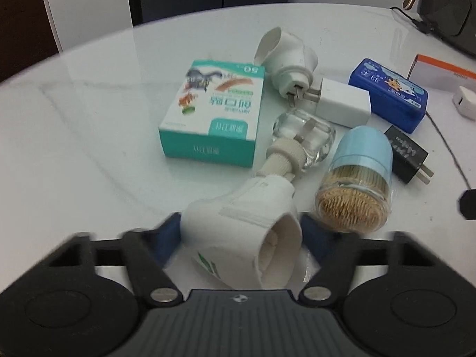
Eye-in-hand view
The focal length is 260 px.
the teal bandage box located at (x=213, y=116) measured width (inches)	3
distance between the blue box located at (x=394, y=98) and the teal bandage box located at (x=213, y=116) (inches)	7
